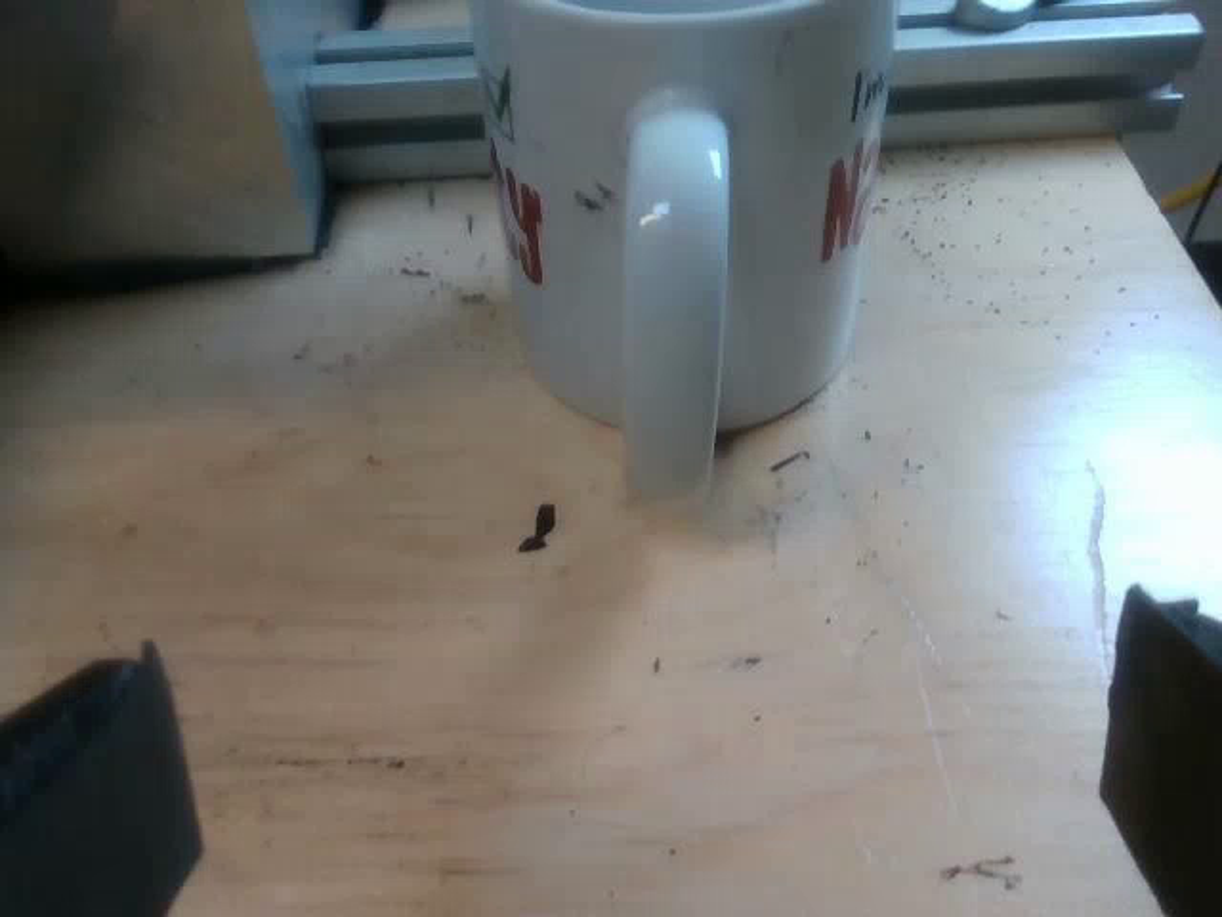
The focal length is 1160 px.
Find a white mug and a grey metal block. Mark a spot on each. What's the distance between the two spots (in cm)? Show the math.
White mug: at (688, 211), depth ≈ 18.8 cm
Grey metal block: at (151, 134), depth ≈ 28.1 cm
Offset across the image ≈ 12.9 cm
Depth offset = 28.1 − 18.8 = 9.3 cm
Total distance = √(offset across the image² + depth offset²) = √(12.9² + 9.3²) = 15.9 cm
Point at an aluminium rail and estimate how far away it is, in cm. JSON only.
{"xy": [1032, 86], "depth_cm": 32.7}
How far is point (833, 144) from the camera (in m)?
0.220
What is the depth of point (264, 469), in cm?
26.0
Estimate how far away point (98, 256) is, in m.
0.304
